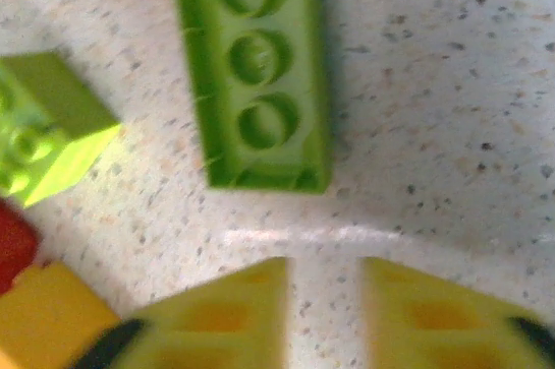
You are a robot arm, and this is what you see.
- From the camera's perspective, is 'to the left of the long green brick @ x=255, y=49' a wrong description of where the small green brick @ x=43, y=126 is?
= no
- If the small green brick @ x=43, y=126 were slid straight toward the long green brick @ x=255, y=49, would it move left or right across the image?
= right
